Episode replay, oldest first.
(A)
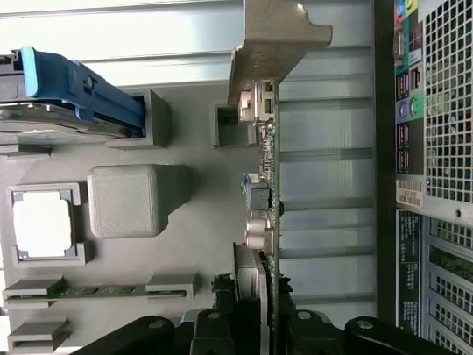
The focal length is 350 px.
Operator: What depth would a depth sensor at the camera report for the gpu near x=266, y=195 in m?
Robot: The gpu near x=266, y=195 appears at a camera distance of 0.141 metres.
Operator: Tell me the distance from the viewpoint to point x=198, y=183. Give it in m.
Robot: The z-distance from the camera to point x=198, y=183 is 0.273 metres.
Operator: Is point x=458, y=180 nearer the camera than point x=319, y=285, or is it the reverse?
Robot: The nearer to the camera, of point x=458, y=180 and point x=319, y=285, is point x=458, y=180.
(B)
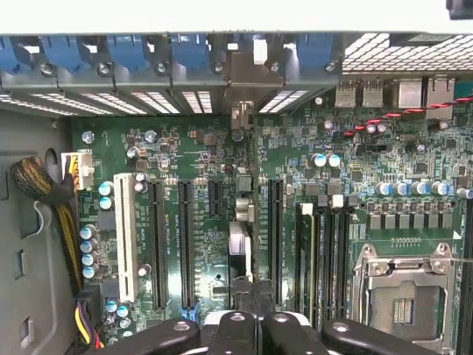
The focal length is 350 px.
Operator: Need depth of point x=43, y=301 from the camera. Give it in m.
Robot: The picture puts point x=43, y=301 at a depth of 0.198 metres.
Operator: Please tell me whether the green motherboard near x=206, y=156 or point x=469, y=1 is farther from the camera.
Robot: From the camera's viewpoint, the farther of the green motherboard near x=206, y=156 and point x=469, y=1 is the green motherboard near x=206, y=156.
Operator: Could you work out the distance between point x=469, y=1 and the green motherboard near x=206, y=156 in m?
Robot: The straight-line distance between point x=469, y=1 and the green motherboard near x=206, y=156 is 0.169 metres.
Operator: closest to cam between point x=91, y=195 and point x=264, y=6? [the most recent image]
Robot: Of point x=91, y=195 and point x=264, y=6, the camera is closer to point x=264, y=6.
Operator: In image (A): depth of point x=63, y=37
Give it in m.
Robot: Point x=63, y=37 sits 0.275 metres from the camera.
